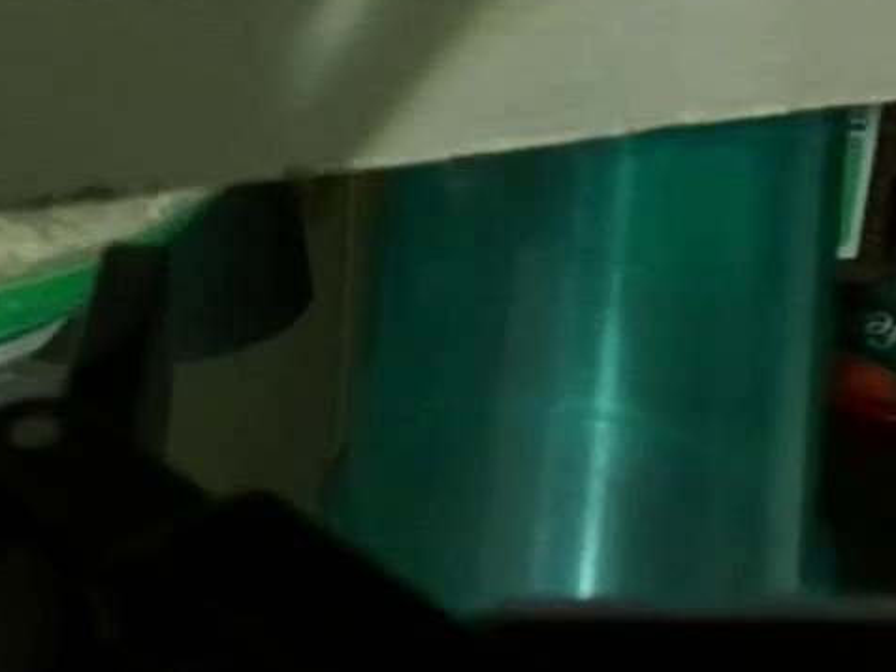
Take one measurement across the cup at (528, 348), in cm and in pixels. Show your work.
True span ~ 7.1 cm
Edges: (352, 334), (823, 372)
Apparent span = sqrt((823 - 352)**2 + (372 - 334)**2) = 473 px
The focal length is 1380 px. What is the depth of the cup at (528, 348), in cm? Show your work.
Depth = focal length * true span / apparent span = 1380 * 7.1 / 473 = 20.7 cm
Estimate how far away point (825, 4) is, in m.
0.17
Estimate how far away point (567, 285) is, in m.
0.19
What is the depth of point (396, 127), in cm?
14.0
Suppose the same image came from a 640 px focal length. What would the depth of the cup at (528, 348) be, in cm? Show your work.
Depth = focal length * true span / apparent span = 640 * 7.1 / 473 = 9.6 cm
